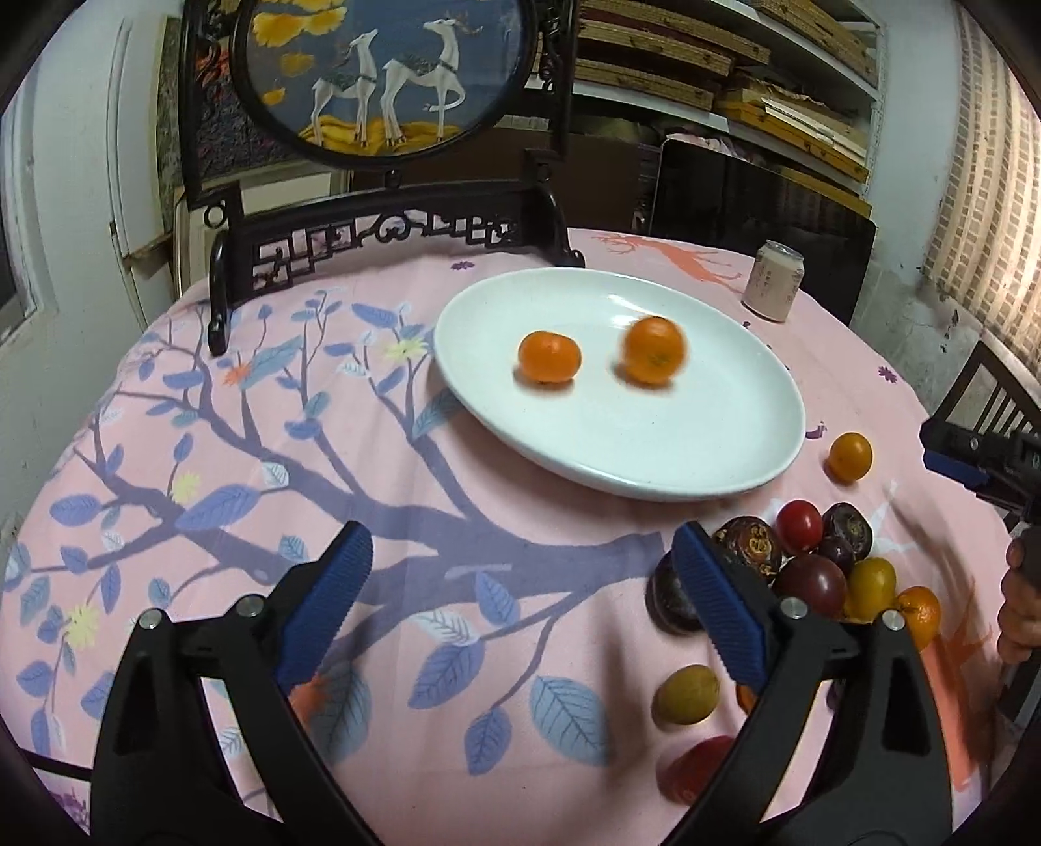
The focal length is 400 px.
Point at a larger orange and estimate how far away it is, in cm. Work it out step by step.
Pixel: (654, 350)
Opposite edges: (648, 387), (659, 316)
Apparent size = sqrt((659 - 648)^2 + (387 - 316)^2) = 72 px
True size ≈ 5.0 cm
Distance from the camera = focal length * true size / apparent size = 400 * 5.0 / 72 = 27.8 cm
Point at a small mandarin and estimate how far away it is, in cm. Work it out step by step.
Pixel: (548, 356)
Opposite edges: (517, 355), (581, 364)
Apparent size = sqrt((581 - 517)^2 + (364 - 355)^2) = 65 px
True size ≈ 3.9 cm
Distance from the camera = focal length * true size / apparent size = 400 * 3.9 / 65 = 24.0 cm
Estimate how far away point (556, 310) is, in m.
0.33
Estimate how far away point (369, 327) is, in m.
0.30
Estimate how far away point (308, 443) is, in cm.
20.8
